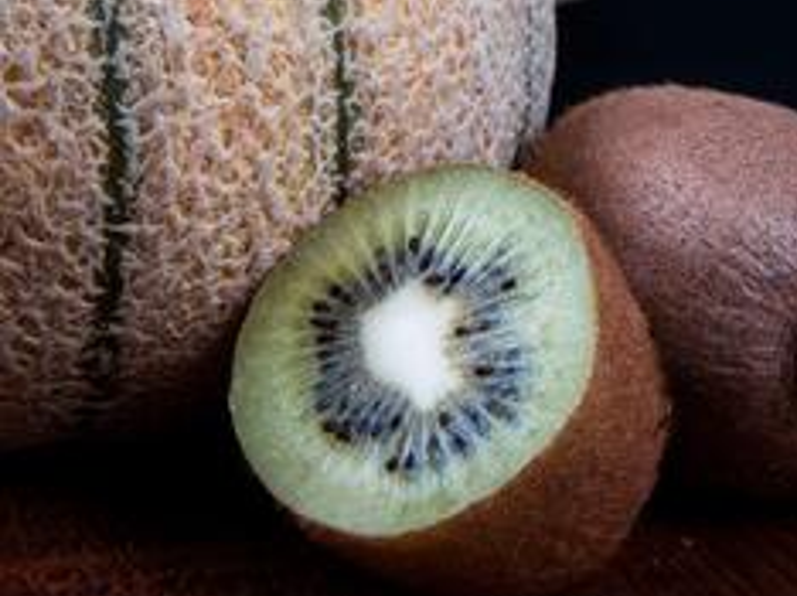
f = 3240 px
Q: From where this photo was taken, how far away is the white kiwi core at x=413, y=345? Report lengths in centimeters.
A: 42.4 centimeters
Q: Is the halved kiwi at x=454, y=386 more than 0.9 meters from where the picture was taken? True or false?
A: false
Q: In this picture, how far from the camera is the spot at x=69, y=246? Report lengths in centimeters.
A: 42.9 centimeters
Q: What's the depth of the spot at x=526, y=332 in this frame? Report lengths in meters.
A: 0.419 meters
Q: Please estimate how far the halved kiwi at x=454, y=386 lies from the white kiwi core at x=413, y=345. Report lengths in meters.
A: 0.009 meters
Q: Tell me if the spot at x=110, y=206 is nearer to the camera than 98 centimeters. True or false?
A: true
